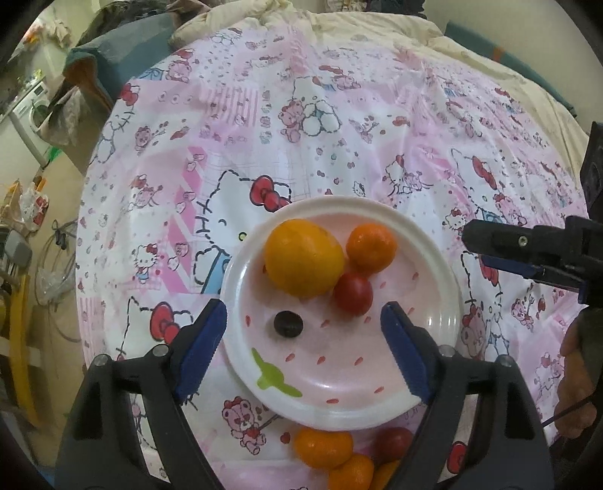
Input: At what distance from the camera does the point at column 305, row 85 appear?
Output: 288 millimetres
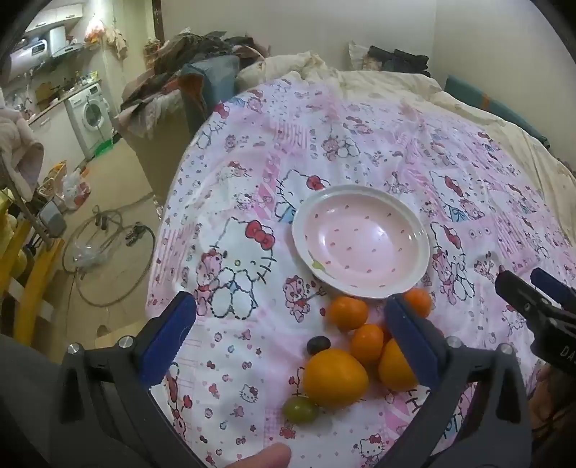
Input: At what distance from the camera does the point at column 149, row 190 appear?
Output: 1138 millimetres
